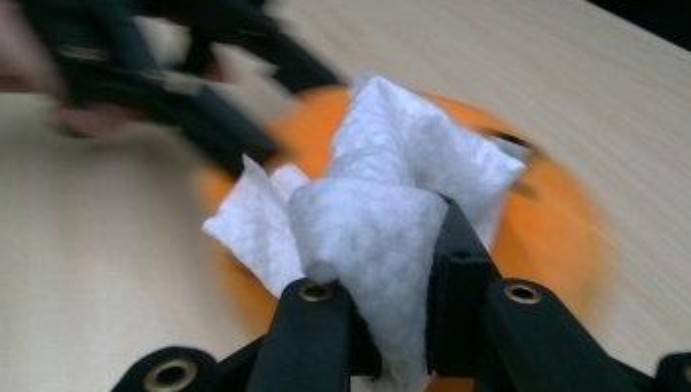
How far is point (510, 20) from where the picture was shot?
1.479 ft

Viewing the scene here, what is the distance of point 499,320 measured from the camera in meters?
0.064

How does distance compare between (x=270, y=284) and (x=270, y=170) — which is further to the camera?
(x=270, y=170)

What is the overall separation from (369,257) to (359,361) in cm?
2.1

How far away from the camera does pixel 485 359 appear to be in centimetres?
7.2

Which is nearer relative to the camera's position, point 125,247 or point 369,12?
point 125,247

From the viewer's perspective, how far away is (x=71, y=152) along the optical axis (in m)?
0.254

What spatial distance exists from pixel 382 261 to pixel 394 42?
1.162 feet

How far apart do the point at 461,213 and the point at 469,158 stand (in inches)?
0.55

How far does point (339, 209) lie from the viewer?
0.246 feet

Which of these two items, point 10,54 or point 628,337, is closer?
point 10,54

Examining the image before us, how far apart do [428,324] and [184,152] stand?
220 mm

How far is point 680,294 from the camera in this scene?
216 millimetres

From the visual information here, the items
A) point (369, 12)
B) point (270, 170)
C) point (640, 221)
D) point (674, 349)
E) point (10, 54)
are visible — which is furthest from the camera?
point (369, 12)

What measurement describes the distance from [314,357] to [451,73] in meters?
0.340

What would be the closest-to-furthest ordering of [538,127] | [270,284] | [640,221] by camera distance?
[270,284] → [640,221] → [538,127]

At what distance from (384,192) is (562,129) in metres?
0.286

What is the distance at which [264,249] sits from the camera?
9.7cm

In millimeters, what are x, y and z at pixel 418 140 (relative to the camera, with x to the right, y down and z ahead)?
(16, -12, 95)

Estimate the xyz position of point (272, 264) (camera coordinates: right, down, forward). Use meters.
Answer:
(-0.016, 0.015, 0.096)

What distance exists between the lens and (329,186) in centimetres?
7.9

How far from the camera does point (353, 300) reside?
0.074 m

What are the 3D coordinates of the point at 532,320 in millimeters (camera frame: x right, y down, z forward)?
(27, 18, 62)
